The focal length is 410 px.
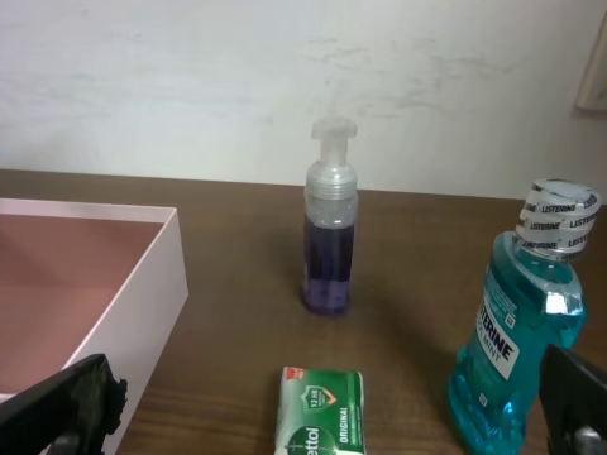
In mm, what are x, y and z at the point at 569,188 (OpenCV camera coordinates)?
(130, -19, 196)

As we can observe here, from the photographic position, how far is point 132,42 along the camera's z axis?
1.822ft

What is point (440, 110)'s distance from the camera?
1.878 feet

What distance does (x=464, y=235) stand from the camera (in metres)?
0.513

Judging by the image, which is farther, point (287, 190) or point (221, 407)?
point (287, 190)

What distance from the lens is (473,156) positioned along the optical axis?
1.964ft

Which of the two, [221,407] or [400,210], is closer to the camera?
[221,407]

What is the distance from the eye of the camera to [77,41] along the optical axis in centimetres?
55.9

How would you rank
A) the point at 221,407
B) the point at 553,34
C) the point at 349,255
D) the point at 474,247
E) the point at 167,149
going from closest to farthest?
1. the point at 221,407
2. the point at 349,255
3. the point at 474,247
4. the point at 553,34
5. the point at 167,149

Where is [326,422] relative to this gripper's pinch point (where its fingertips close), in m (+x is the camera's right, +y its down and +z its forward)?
(0.013, 0.081, 0.146)

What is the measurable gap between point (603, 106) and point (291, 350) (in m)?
0.548

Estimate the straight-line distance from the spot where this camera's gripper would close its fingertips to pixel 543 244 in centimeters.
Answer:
15.7

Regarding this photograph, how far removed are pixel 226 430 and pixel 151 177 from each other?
0.470m

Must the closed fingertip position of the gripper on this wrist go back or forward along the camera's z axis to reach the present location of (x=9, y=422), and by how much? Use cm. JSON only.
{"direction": "back", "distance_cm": 3.2}

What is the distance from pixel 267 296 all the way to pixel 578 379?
0.334m

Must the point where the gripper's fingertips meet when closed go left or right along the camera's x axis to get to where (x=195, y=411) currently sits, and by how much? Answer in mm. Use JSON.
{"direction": "left", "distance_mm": 75}

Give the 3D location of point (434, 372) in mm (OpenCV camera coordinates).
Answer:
(102, 113, 317)

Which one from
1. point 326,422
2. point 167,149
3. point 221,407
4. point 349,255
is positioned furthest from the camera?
point 167,149

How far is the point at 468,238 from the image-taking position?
507 millimetres

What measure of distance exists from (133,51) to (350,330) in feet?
1.562

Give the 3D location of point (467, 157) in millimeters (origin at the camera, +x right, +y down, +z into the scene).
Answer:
(242, -104, 600)

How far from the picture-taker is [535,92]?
55.4 cm

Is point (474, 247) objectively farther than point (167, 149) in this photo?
No

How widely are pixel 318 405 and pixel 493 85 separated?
49.6 centimetres

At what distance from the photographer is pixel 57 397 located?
0.236 feet

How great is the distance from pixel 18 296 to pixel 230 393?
0.234 m

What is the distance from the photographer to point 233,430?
269mm
